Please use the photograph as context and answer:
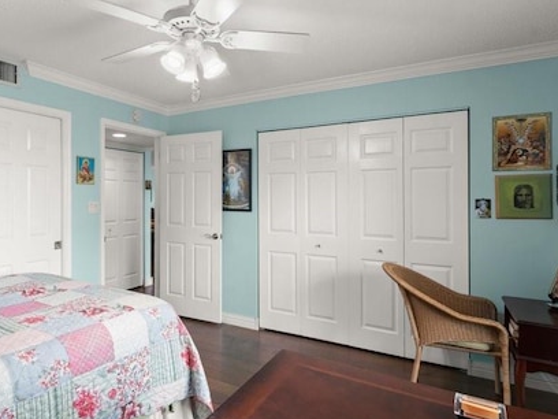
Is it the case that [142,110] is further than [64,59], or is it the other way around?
[142,110]

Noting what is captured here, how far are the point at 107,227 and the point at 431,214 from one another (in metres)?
3.91

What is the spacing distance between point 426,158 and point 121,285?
4.20 meters

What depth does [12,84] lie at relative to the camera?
267cm

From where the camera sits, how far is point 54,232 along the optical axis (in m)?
3.03

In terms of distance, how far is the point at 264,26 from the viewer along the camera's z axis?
233cm

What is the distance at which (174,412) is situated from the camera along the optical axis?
1.99 m

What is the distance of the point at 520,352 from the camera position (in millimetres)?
2305

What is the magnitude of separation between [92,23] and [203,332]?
2.91 metres

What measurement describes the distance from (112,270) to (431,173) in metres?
4.05

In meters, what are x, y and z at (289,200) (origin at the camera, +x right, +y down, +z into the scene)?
(0.08, -0.09, 3.75)

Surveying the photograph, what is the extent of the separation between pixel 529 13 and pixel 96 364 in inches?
119

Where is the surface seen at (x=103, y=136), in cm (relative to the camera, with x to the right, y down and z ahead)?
(-174, -72, 346)

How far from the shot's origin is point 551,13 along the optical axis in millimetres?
2403

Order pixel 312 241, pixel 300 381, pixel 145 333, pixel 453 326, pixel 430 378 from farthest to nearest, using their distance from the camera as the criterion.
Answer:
pixel 312 241
pixel 430 378
pixel 453 326
pixel 145 333
pixel 300 381

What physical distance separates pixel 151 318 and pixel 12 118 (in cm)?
212

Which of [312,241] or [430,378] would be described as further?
[312,241]

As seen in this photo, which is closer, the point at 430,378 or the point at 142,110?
the point at 430,378

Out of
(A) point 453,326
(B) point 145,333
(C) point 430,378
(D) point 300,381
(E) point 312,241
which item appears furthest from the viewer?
(E) point 312,241

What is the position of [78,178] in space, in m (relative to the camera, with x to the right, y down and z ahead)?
(-1.86, -0.28, 3.22)

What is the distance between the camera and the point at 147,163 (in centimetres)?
554

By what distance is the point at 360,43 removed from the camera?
107 inches

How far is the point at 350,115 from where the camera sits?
350cm
